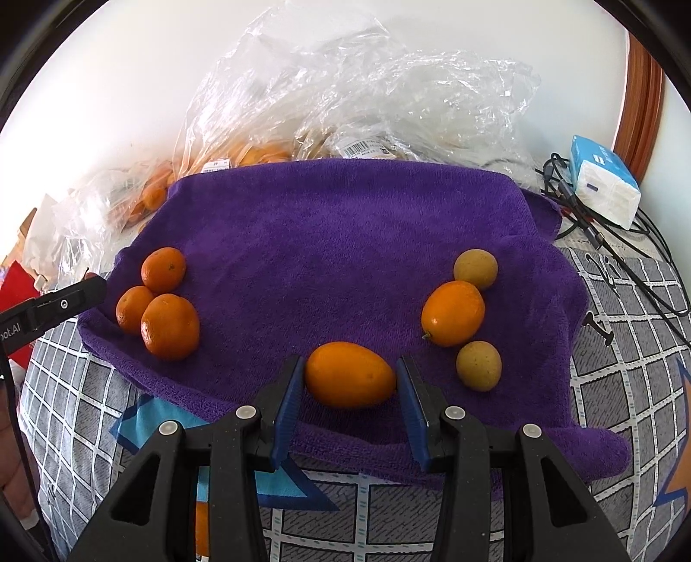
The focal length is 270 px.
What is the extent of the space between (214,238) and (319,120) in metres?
0.170

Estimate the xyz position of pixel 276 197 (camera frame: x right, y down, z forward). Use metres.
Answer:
(-0.070, -0.090, 0.231)

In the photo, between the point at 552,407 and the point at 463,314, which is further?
the point at 463,314

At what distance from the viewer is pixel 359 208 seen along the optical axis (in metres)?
0.212

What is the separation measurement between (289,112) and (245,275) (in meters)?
0.216

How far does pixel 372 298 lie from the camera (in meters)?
0.161

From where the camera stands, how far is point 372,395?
107 millimetres

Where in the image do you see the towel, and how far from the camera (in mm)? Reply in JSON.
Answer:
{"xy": [345, 224], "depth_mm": 204}

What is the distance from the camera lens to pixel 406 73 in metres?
0.197

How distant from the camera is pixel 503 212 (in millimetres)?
171

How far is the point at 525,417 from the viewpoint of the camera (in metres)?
0.098

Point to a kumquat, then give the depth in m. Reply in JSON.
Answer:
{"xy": [351, 374], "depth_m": 0.107}

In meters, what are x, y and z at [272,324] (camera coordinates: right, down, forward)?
(-0.048, 0.018, 0.158)

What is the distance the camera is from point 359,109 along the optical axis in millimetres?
235

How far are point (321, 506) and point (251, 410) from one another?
73 millimetres

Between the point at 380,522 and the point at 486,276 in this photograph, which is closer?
the point at 380,522

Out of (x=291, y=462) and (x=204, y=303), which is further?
(x=204, y=303)

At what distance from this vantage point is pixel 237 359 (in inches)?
5.75

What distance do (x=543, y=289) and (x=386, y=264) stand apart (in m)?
0.101
